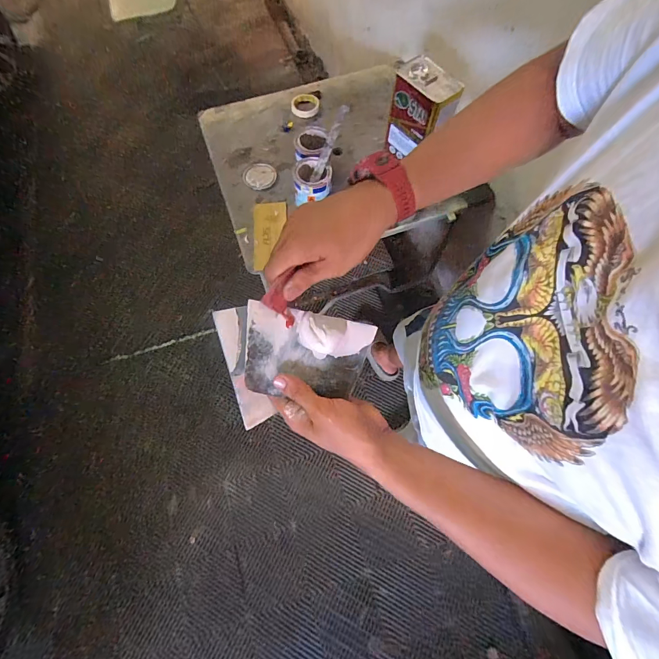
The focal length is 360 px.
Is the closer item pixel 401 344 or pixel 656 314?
pixel 656 314

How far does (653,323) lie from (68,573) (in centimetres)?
167.1

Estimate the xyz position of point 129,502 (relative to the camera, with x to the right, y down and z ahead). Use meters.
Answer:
(-0.758, 0.648, 1.400)

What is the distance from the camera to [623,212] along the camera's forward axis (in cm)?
21.9

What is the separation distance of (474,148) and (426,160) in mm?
54

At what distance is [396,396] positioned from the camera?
1.48 m

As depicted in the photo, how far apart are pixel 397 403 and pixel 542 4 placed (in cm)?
125.2

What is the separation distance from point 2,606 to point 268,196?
1422 millimetres

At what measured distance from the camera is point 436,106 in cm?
82.9

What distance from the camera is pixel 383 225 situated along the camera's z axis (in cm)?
35.1

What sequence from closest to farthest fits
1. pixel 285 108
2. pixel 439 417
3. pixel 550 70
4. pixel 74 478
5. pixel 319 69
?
pixel 550 70 < pixel 439 417 < pixel 285 108 < pixel 74 478 < pixel 319 69

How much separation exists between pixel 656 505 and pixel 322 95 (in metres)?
1.37

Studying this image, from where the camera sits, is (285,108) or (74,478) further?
(74,478)

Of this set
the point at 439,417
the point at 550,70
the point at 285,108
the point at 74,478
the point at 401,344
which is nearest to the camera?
the point at 550,70

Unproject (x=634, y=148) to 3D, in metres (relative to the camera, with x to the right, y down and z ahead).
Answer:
(0.197, -0.117, 0.222)

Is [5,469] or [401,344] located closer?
[401,344]

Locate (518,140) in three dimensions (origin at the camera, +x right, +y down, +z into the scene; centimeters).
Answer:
(20.9, -21.0, 37.9)

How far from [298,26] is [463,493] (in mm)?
2858

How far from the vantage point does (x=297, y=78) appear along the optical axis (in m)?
2.26

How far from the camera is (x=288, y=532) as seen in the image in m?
1.35

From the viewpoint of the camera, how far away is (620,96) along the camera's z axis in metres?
0.26

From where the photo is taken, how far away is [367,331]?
1.292 ft

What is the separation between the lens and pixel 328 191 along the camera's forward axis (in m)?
0.94
